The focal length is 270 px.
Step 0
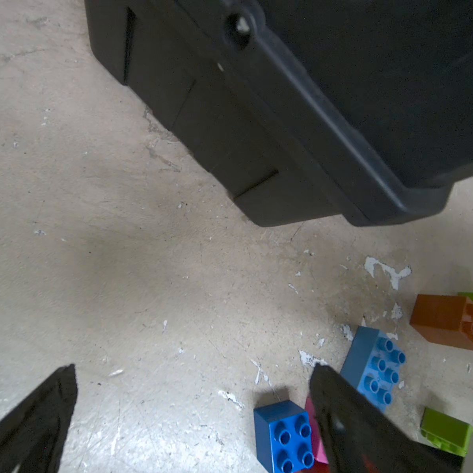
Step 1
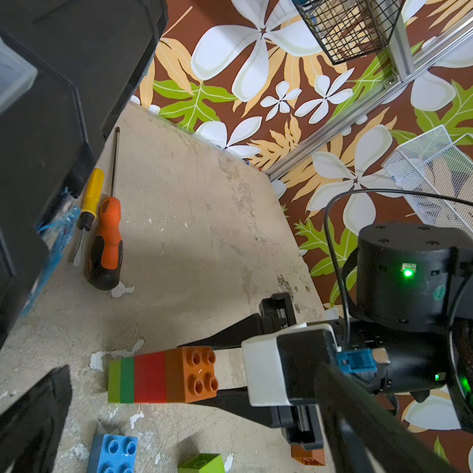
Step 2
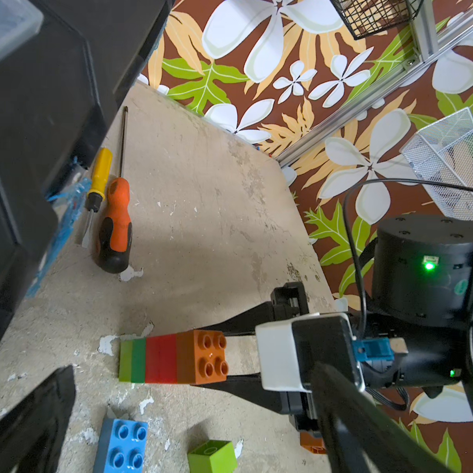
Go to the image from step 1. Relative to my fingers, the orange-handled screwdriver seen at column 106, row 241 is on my left.
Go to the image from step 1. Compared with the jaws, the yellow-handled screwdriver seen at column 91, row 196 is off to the left.
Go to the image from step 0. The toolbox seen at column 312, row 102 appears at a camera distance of 94 millimeters.
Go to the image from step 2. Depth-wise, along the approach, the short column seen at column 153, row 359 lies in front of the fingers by 82 millimeters.
